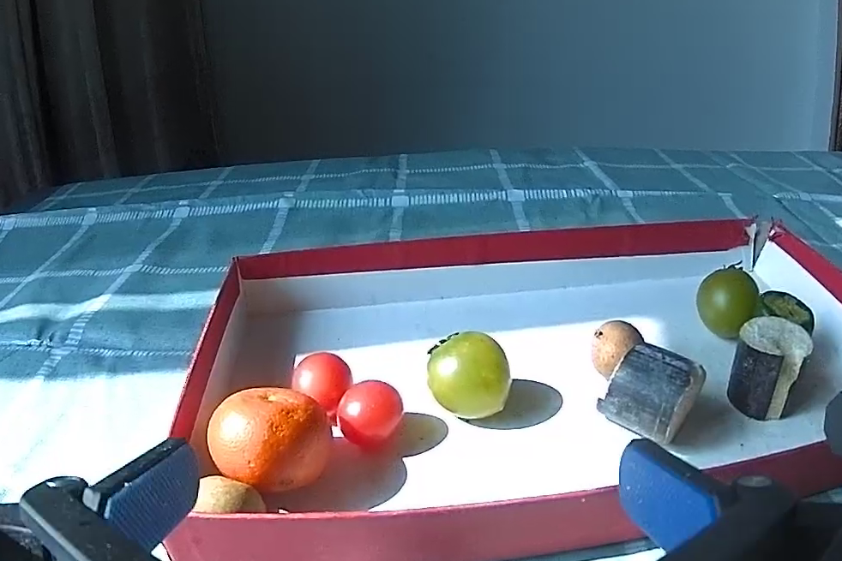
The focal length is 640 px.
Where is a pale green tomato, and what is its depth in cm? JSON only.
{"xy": [468, 375], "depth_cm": 24.7}
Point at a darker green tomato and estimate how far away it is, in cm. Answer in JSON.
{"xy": [728, 300], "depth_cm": 28.8}
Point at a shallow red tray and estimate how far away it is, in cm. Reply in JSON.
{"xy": [393, 546], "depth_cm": 17.9}
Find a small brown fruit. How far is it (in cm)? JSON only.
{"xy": [228, 497], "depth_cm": 19.0}
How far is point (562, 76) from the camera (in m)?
1.10
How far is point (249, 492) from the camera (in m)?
0.20
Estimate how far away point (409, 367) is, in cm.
29.4
